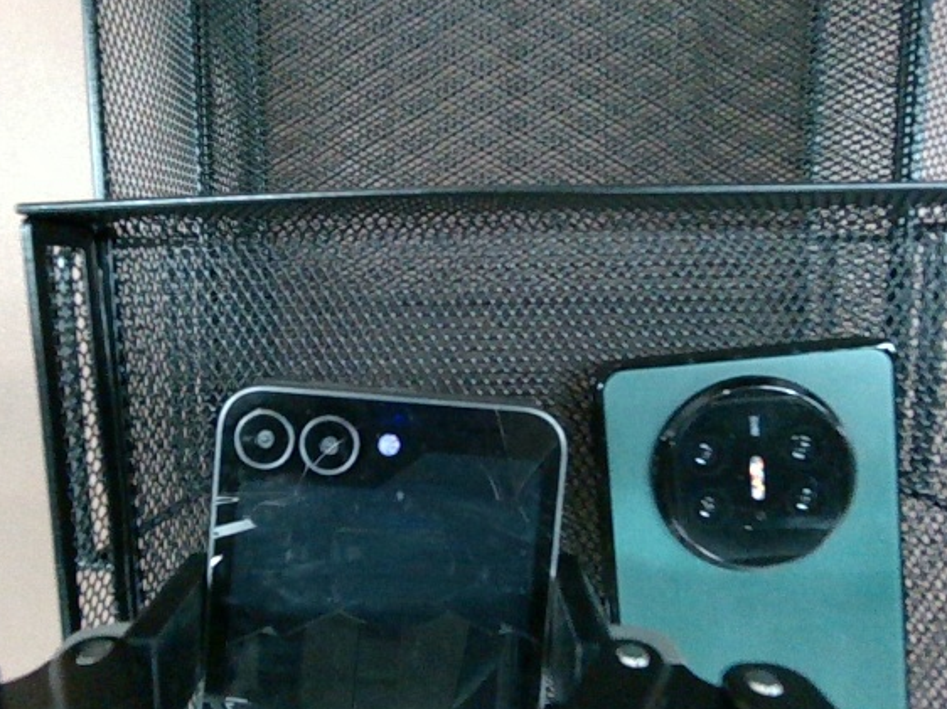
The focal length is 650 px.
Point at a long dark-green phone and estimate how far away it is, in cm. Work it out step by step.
Location: (764, 543)
Edges: (614, 555), (898, 542)
Size in pixels = √((898 - 614)² + (555 - 542)²) = 284 px
Actual size ≈ 6.9 cm
Distance = focal length · actual size / size in pixels = 650 · 6.9 / 284 = 15.8 cm
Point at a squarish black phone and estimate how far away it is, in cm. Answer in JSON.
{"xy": [376, 568], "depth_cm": 13.5}
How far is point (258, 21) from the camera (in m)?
0.281
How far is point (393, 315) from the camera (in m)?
0.291
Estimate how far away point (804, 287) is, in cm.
28.1
